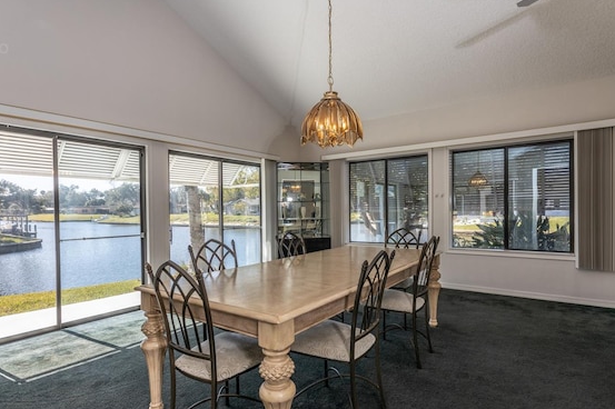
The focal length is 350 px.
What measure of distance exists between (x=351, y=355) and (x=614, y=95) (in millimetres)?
4348

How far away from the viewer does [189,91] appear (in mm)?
4597

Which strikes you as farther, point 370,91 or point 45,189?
point 370,91

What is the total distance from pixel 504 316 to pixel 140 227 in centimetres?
433

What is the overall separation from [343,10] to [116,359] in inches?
157

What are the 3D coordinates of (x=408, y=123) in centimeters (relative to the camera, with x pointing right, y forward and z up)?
(157, 533, 124)

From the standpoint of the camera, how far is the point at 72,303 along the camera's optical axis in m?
3.76

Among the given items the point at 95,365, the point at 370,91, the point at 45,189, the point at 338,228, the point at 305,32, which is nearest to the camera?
the point at 95,365

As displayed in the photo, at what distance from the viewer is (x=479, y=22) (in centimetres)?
357

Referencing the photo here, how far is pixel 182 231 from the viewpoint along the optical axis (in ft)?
15.8

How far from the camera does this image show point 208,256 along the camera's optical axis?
5543 millimetres

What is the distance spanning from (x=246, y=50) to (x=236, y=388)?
13.4ft

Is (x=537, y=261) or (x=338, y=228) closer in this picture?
(x=537, y=261)

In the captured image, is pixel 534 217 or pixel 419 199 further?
pixel 419 199

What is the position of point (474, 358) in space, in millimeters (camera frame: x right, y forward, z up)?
(1312, 2655, -1210)

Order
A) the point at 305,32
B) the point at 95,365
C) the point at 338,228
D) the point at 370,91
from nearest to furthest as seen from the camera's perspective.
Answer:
the point at 95,365
the point at 305,32
the point at 370,91
the point at 338,228

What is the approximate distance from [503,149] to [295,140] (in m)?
3.41

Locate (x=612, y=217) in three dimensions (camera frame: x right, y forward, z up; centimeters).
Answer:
(342, 378, -14)

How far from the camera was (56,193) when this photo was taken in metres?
3.58

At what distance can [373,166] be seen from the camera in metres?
5.87

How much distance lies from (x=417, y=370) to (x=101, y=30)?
14.3ft

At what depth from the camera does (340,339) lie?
1987 mm

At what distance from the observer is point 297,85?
5225 millimetres
